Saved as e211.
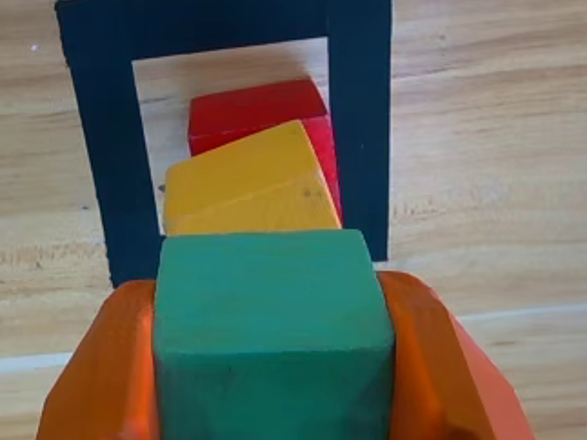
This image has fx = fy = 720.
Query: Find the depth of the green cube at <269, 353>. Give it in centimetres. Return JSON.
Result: {"value_cm": 11.8}
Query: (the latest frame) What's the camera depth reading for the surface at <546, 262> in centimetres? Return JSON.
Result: {"value_cm": 27.4}
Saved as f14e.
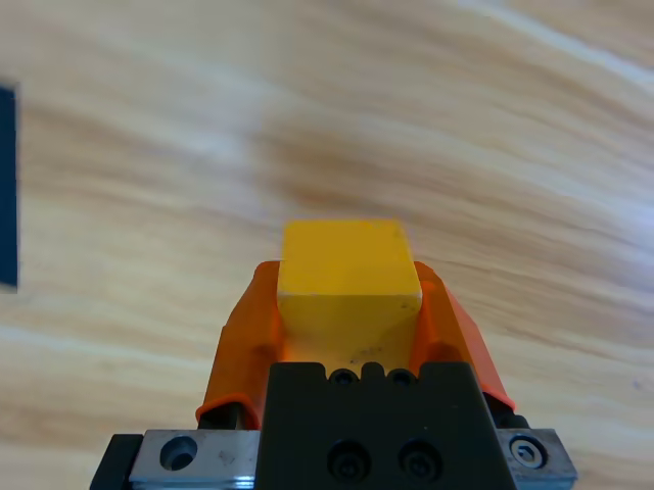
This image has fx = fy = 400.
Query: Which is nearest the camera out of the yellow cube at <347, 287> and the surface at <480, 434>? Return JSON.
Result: {"value": "surface at <480, 434>"}
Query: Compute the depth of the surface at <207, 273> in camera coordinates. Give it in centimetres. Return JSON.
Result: {"value_cm": 21.0}
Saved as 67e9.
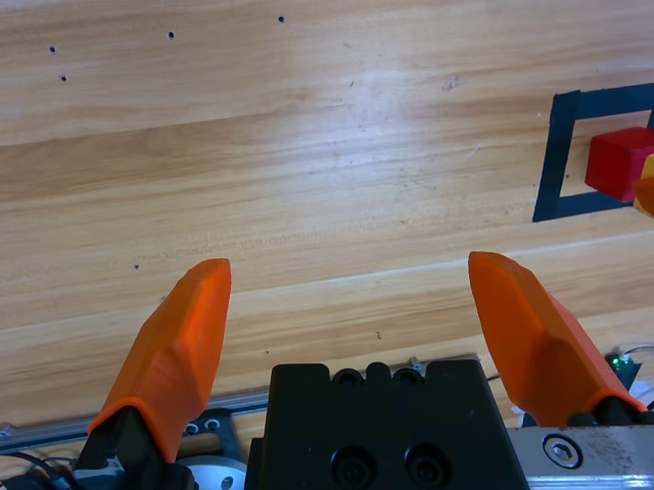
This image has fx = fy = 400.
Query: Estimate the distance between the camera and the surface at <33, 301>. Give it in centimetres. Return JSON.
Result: {"value_cm": 31.1}
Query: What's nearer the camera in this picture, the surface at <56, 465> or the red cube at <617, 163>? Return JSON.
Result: {"value": "red cube at <617, 163>"}
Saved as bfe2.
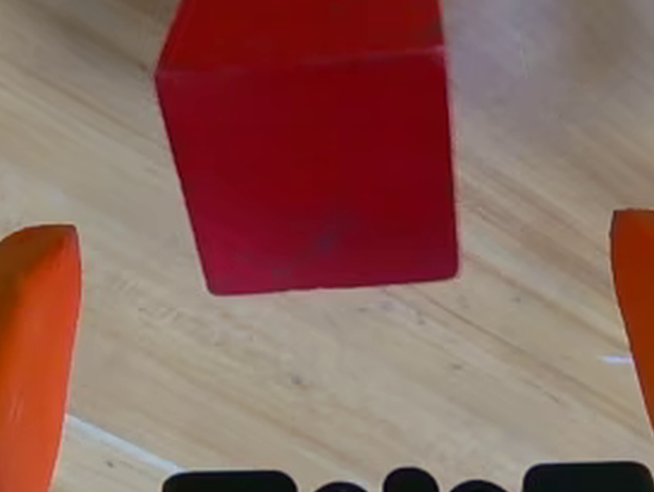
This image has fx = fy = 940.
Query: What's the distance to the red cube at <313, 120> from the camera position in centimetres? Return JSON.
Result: {"value_cm": 12.6}
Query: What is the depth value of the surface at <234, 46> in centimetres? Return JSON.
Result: {"value_cm": 12.7}
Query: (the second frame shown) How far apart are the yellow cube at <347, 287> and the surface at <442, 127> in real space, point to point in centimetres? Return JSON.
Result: {"value_cm": 10.7}
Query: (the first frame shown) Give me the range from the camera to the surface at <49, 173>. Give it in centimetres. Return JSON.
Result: {"value_cm": 23.9}
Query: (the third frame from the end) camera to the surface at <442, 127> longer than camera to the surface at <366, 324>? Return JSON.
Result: {"value": true}
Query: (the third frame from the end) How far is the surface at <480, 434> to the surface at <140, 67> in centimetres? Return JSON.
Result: {"value_cm": 17.6}
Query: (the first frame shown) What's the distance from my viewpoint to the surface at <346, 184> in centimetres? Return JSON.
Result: {"value_cm": 25.2}
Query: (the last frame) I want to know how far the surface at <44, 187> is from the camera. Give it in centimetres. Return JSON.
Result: {"value_cm": 18.6}
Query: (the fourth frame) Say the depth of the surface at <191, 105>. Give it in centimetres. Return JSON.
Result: {"value_cm": 12.5}
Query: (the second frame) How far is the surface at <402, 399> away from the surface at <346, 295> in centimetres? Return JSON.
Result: {"value_cm": 4.4}
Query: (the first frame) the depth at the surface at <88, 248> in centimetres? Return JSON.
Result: {"value_cm": 25.2}
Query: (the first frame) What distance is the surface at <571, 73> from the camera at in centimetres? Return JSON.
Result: {"value_cm": 24.3}
